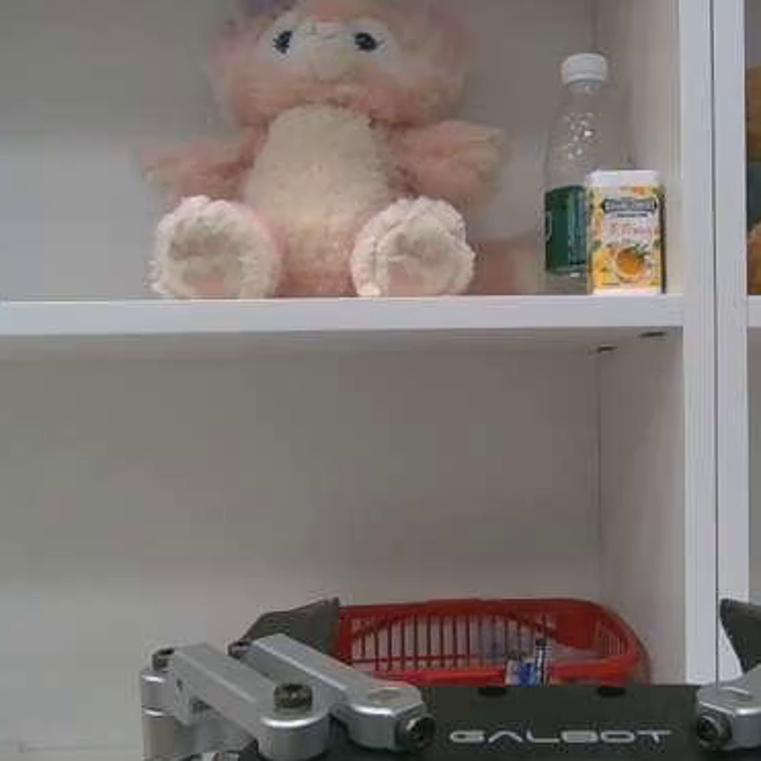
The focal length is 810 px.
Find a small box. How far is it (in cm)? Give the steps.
Location: (622, 197)
Opposite edges: (589, 231), (661, 231)
Size in the image = 661 − 589 = 72 px
Actual size ≈ 4.3 cm
Distance = focal length × actual size ÷ size in the image = 810 × 4.3 ÷ 72 = 48.4 cm
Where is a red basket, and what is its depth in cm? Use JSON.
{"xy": [454, 641], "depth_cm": 68.1}
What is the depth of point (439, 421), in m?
0.687
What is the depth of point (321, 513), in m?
0.682
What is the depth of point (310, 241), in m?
0.525
